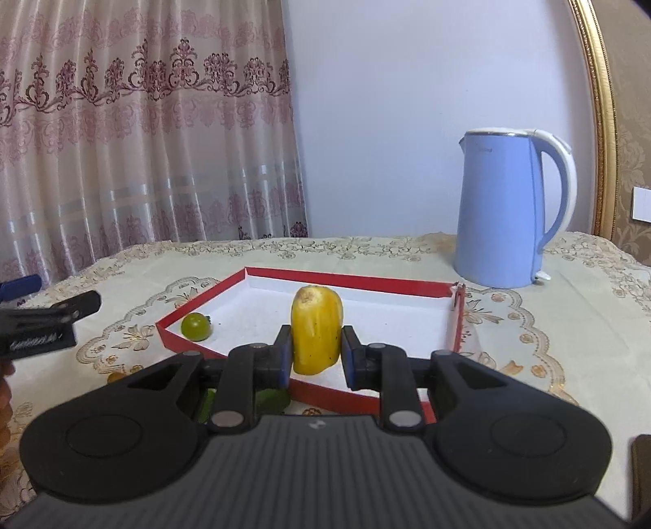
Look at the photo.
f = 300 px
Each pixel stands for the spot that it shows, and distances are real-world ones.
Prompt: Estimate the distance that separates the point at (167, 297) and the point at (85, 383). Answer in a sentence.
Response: The distance separating the point at (167, 297) and the point at (85, 383) is roughly 228 millimeters.

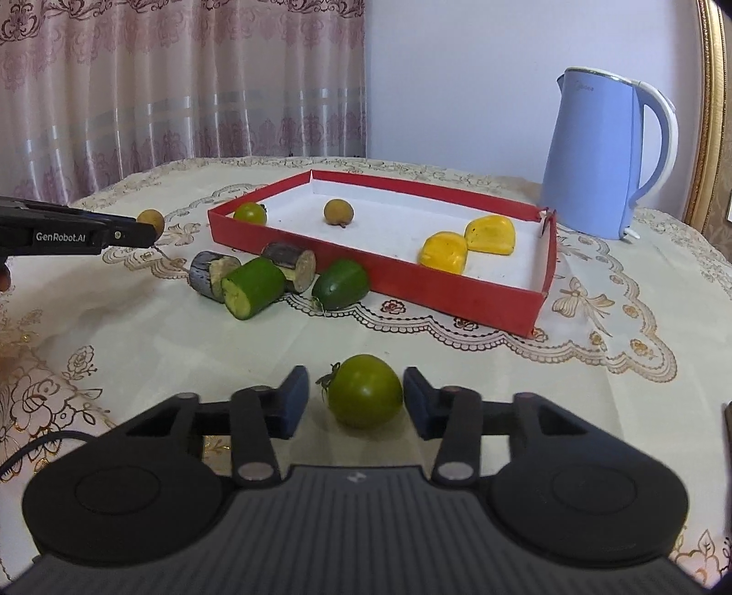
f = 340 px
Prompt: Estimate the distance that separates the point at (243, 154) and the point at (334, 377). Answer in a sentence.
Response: The distance separating the point at (243, 154) and the point at (334, 377) is roughly 1090 millimeters.

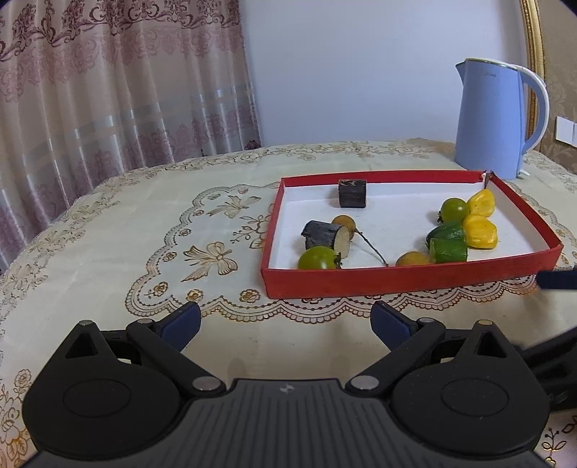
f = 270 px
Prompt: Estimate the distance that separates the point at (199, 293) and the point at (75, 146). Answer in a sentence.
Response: The distance separating the point at (199, 293) and the point at (75, 146) is roughly 805 millimeters.

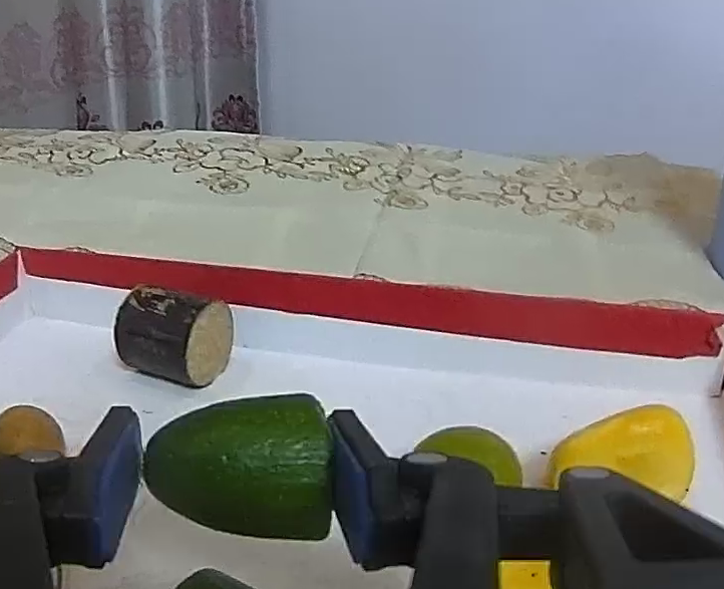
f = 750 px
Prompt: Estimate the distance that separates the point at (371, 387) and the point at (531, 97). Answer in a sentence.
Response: The distance separating the point at (371, 387) and the point at (531, 97) is roughly 916 millimeters.

